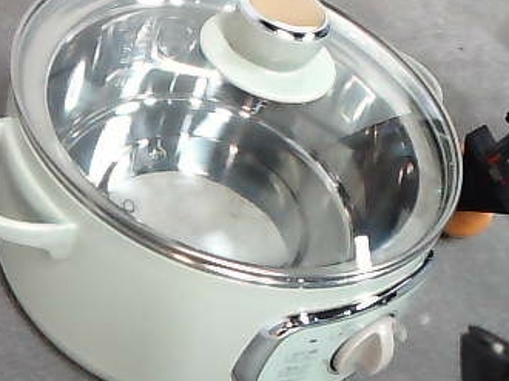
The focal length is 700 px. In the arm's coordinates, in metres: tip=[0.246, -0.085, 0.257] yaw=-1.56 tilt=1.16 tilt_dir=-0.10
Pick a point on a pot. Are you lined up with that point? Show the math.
Pot: pixel (185, 304)
Going straight down, the gripper lands: below the image
Offset right in the image ≈ 0.014 m
Offset up in the image ≈ 0.111 m
Image right, in the arm's axes = (cos(yaw), sin(yaw)) = (cos(-1.56), sin(-1.56)) = (0.011, -1.000)
Image up, in the arm's axes = (-sin(yaw), cos(yaw)) = (1.000, 0.011)
Move = offset right × image right + offset up × image up = 0.014 × (0.011, -1.000) + 0.111 × (1.000, 0.011) = (0.111, -0.013) m
Target = tip + move = (0.246, -0.085) + (0.111, -0.013) = (0.357, -0.098) m
Length of the move = √(0.111² + (-0.013)²) = 0.112 m
Lined up (within 0.02 m)? 0.112 ≥ 0.02, so no
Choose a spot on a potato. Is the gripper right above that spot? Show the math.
Potato: pixel (469, 224)
Going straight down, the gripper lands: below the image
Offset right in the image ≈ 0.246 m
Offset up in the image ≈ 0.296 m
Image right, in the arm's axes = (cos(yaw), sin(yaw)) = (cos(-1.56), sin(-1.56)) = (0.011, -1.000)
Image up, in the arm's axes = (-sin(yaw), cos(yaw)) = (1.000, 0.011)
Move = offset right × image right + offset up × image up = 0.246 × (0.011, -1.000) + 0.296 × (1.000, 0.011) = (0.299, -0.243) m
Target = tip + move = (0.246, -0.085) + (0.299, -0.243) = (0.545, -0.328) m
Length of the move = √(0.299² + (-0.243)²) = 0.385 m
Lined up (within 0.02 m)? 0.385 ≥ 0.02, so no
